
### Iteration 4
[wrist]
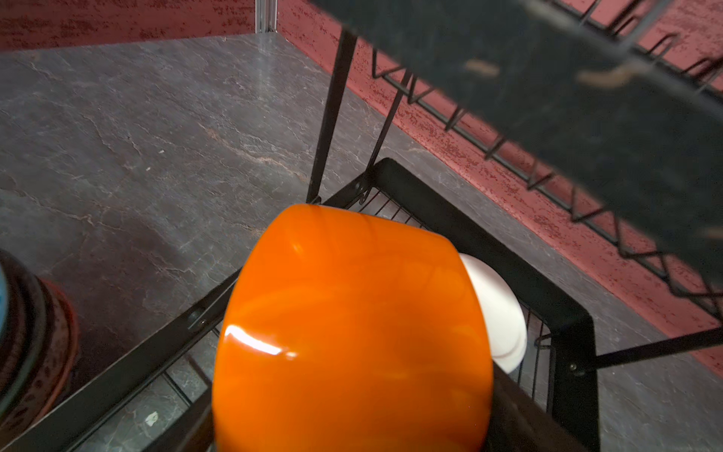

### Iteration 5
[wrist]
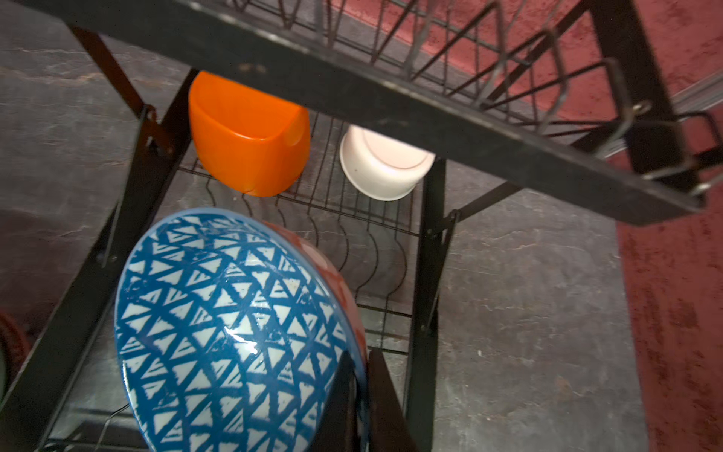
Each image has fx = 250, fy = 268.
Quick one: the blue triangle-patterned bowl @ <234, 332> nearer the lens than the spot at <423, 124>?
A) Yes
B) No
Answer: B
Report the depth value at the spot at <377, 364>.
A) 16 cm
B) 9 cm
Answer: B
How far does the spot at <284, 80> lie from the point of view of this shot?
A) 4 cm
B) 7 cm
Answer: B
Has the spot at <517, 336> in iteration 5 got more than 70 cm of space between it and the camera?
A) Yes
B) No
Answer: B
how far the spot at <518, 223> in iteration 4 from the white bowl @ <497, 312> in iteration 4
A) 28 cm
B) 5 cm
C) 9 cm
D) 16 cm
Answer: A
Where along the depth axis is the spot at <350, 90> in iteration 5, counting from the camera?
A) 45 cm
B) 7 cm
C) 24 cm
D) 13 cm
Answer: B
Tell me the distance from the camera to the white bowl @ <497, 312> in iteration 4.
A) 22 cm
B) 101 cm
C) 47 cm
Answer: A
